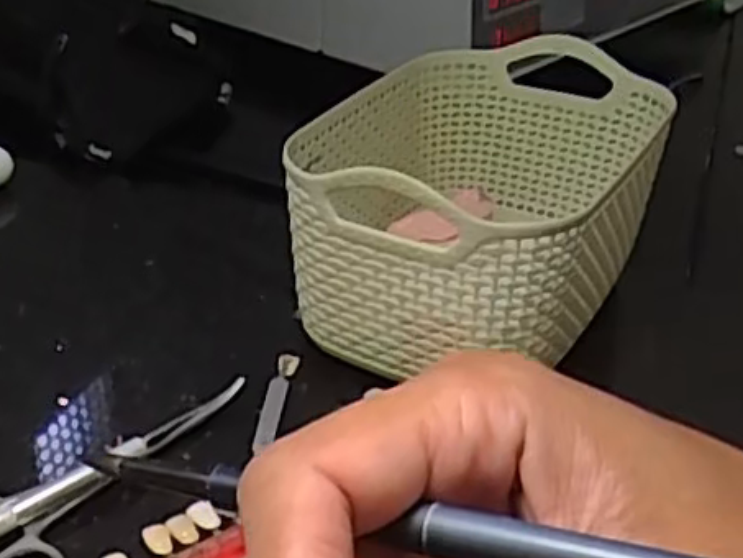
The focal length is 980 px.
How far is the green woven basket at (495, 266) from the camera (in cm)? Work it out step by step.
Endpoints: (282, 153), (663, 153)
Real size ~ 15.8 cm
Size in the image = 663 - 282 = 381 px
Depth = focal length * real size / size in the image = 980 * 15.8 / 381 = 40.6 cm
